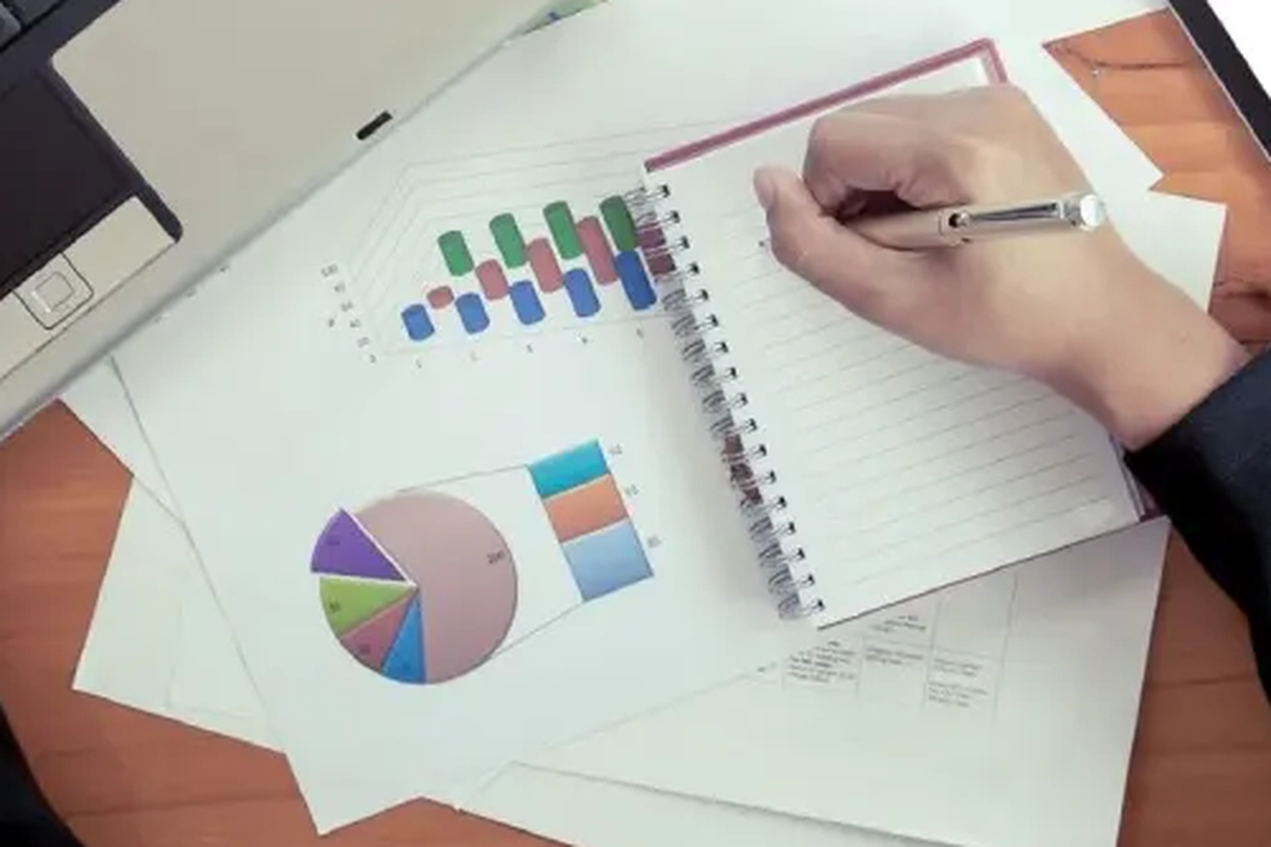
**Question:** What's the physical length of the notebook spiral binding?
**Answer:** 14.4 cm

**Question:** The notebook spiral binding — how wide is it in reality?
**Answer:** 1.4 cm

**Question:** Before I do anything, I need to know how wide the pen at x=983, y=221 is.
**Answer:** 0.9 cm

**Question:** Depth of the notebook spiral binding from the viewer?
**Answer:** 90.3 cm

